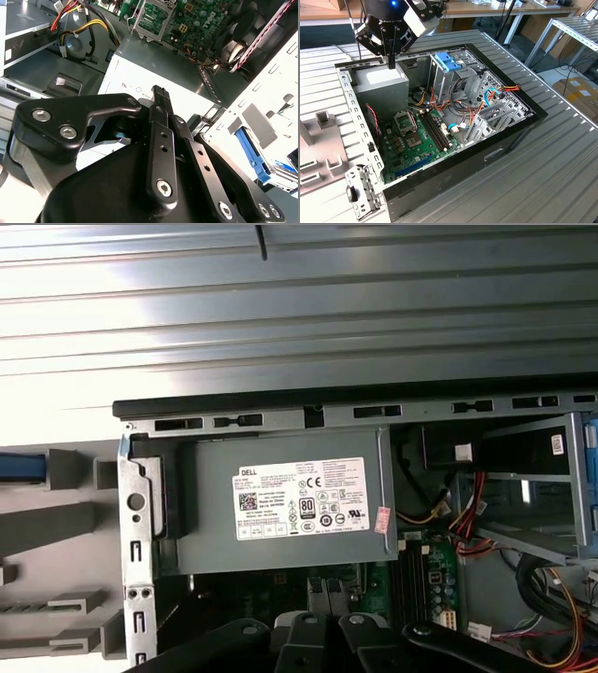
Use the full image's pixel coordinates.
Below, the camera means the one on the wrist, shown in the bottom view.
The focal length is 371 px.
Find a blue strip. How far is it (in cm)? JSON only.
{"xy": [19, 466], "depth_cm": 29.9}
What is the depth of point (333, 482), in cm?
21.6
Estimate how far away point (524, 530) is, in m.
0.306
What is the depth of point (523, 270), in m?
0.386
